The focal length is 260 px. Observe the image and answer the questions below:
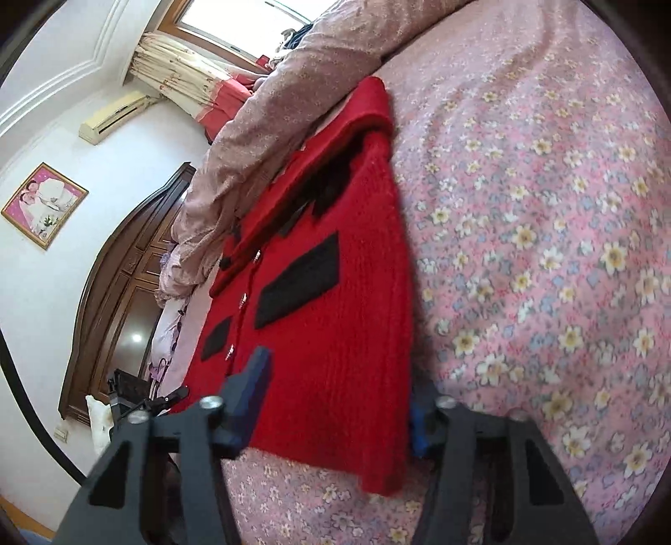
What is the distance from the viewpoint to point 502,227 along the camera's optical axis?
0.292ft

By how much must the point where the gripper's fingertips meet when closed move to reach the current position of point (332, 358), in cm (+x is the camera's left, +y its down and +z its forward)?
(-0.3, 0.1, 0.2)

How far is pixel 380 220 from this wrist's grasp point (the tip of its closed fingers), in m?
0.082

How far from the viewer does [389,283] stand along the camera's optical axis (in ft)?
0.385

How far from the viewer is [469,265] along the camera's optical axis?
0.098m

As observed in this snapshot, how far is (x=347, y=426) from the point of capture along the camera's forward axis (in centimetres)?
10.2

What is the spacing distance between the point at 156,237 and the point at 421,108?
1777mm

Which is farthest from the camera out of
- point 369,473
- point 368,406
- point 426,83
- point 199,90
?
point 199,90

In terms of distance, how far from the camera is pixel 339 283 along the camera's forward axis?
0.516ft

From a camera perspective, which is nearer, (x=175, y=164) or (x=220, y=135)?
(x=220, y=135)

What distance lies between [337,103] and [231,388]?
0.547 metres

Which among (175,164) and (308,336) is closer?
(308,336)

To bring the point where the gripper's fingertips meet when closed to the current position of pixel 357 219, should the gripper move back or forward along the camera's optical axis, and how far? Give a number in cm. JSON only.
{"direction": "forward", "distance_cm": 3.7}

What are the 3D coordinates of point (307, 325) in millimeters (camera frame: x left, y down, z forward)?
(11, 25, 168)

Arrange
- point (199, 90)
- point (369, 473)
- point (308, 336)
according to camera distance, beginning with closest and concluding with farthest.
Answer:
point (369, 473), point (308, 336), point (199, 90)

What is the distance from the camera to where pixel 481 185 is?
10.4cm

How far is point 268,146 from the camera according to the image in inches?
18.64

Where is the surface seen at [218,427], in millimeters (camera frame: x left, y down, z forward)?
(35, 46, 70)

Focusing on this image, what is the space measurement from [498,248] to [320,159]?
213 millimetres

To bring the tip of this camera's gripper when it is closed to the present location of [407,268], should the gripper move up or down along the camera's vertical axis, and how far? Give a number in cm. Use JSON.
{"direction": "up", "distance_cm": 4.5}

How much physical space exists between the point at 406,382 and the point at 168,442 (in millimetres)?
85

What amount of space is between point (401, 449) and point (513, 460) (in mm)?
40

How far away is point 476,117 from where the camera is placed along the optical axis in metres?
0.117

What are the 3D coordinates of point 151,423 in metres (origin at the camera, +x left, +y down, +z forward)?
(0.059, 0.047, 0.064)

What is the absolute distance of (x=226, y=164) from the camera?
0.508 meters

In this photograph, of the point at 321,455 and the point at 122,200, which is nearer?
the point at 321,455

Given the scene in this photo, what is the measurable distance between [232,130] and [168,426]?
59.0 cm
